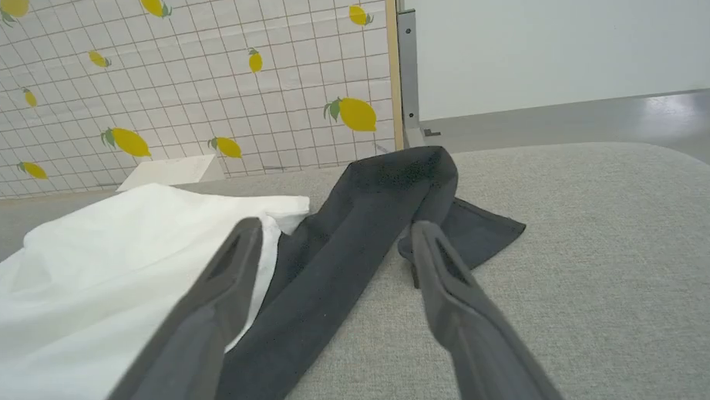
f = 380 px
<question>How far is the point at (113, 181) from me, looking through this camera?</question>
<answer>979 millimeters</answer>
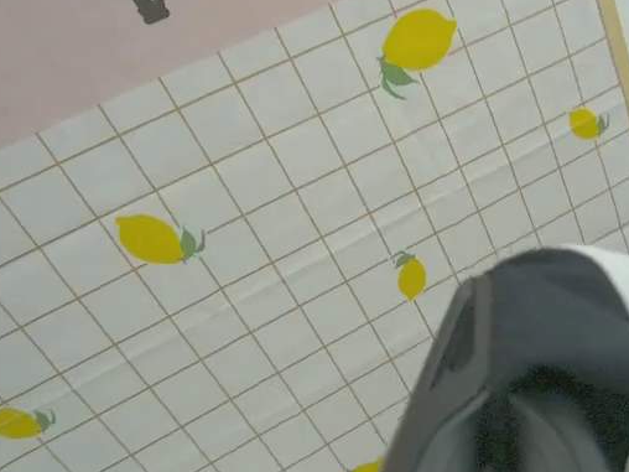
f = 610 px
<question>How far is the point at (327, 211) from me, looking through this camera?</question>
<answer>566 millimeters</answer>
